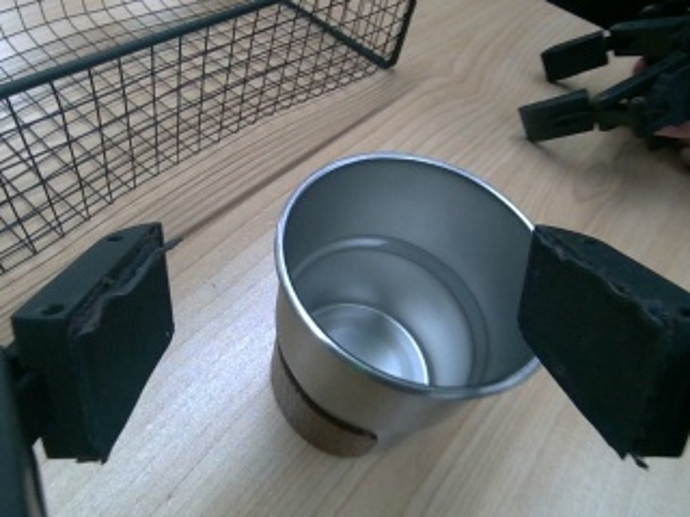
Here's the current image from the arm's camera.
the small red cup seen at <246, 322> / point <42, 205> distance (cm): Not found.
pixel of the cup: <399, 302>
